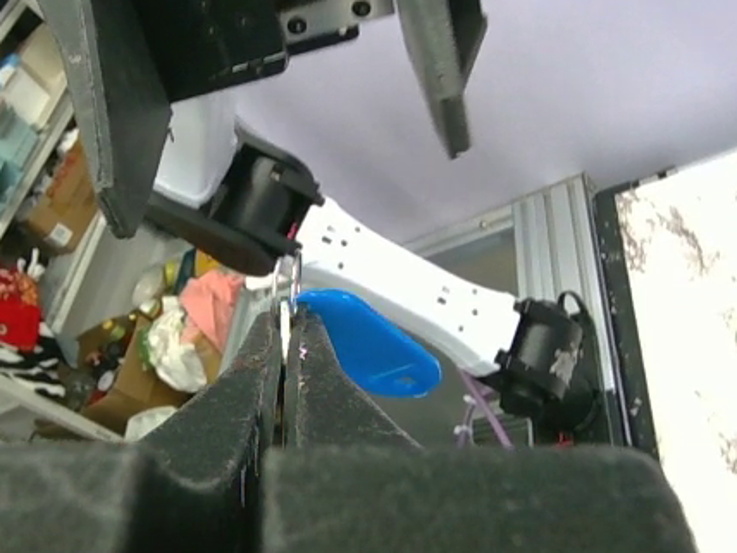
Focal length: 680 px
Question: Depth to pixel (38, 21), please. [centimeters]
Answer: Approximately 245.5cm

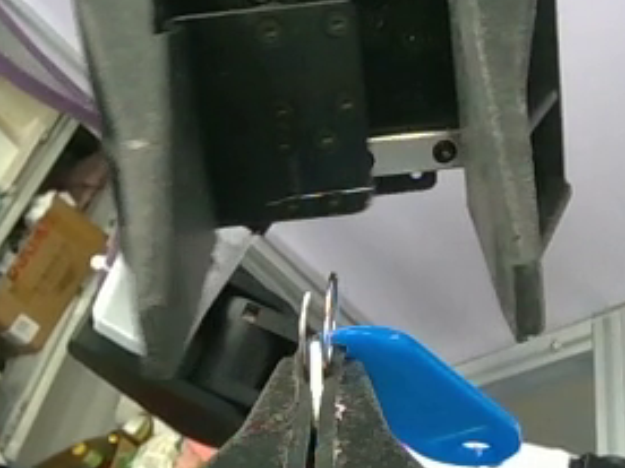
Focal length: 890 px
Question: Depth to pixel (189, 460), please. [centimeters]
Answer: Approximately 206.9cm

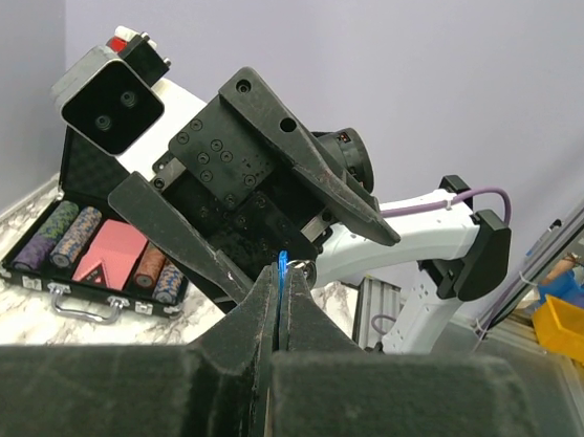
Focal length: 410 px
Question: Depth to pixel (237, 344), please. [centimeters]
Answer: Approximately 8.1cm

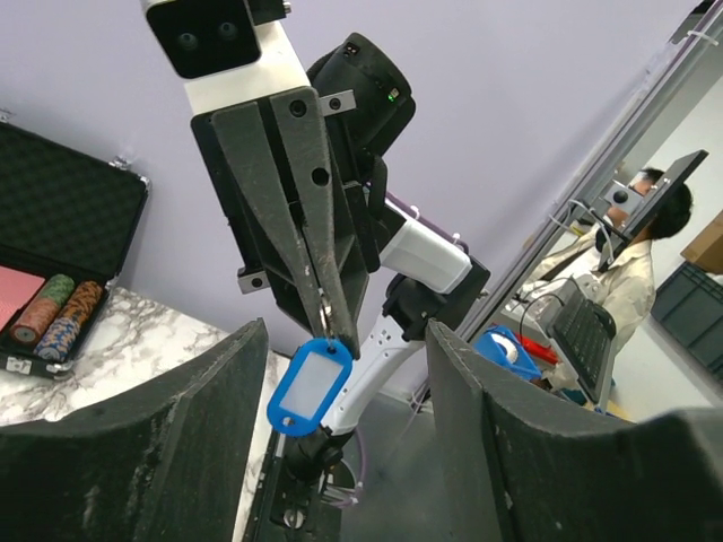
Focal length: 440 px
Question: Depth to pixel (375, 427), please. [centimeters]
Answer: Approximately 91.1cm

